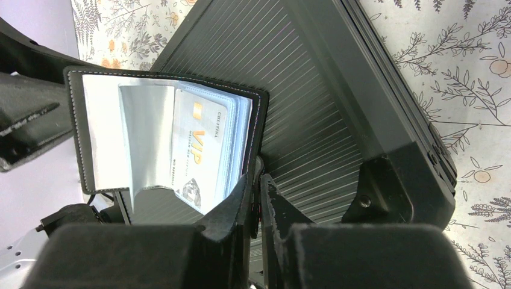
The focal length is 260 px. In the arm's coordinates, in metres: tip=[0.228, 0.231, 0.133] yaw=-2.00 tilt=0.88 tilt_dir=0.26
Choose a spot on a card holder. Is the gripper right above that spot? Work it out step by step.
Card holder: at (245, 118)
Spot straight below the gripper: (278, 169)
Gap right in the picture: about -0.015 m
Gap up in the picture: about 0.033 m
Picture right, in the arm's axes = (cos(yaw), sin(yaw)) = (cos(-2.00), sin(-2.00)) = (-0.416, -0.909)
Picture up, in the arm's axes = (-sin(yaw), cos(yaw)) = (0.909, -0.416)
Move = gap right * picture right + gap up * picture up = -0.015 * (-0.416, -0.909) + 0.033 * (0.909, -0.416) = (0.036, 0.000) m
New position = tip + move = (0.228, 0.231) + (0.036, 0.000) = (0.264, 0.231) m
Distance to move = sqrt(0.036^2 + 0.000^2) = 0.036 m
Lined up (within 0.02 m)? 0.036 >= 0.02, so no
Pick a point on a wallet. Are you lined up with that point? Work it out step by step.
Wallet: at (167, 127)
Spot straight below the gripper: (278, 169)
Gap right in the picture: about -0.082 m
Gap up in the picture: about 0.022 m
Picture right, in the arm's axes = (cos(yaw), sin(yaw)) = (cos(-2.00), sin(-2.00)) = (-0.416, -0.909)
Picture up, in the arm's axes = (-sin(yaw), cos(yaw)) = (0.909, -0.416)
Move = gap right * picture right + gap up * picture up = -0.082 * (-0.416, -0.909) + 0.022 * (0.909, -0.416) = (0.054, 0.065) m
New position = tip + move = (0.228, 0.231) + (0.054, 0.065) = (0.282, 0.296) m
Distance to move = sqrt(0.054^2 + 0.065^2) = 0.085 m
Lined up (within 0.02 m)? 0.085 >= 0.02, so no
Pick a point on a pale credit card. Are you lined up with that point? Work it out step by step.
Pale credit card: at (199, 114)
Spot straight below the gripper: (278, 169)
Gap right in the picture: about -0.049 m
Gap up in the picture: about 0.034 m
Picture right, in the arm's axes = (cos(yaw), sin(yaw)) = (cos(-2.00), sin(-2.00)) = (-0.416, -0.909)
Picture up, in the arm's axes = (-sin(yaw), cos(yaw)) = (0.909, -0.416)
Move = gap right * picture right + gap up * picture up = -0.049 * (-0.416, -0.909) + 0.034 * (0.909, -0.416) = (0.051, 0.030) m
New position = tip + move = (0.228, 0.231) + (0.051, 0.030) = (0.279, 0.261) m
Distance to move = sqrt(0.051^2 + 0.030^2) = 0.059 m
Lined up (within 0.02 m)? 0.059 >= 0.02, so no
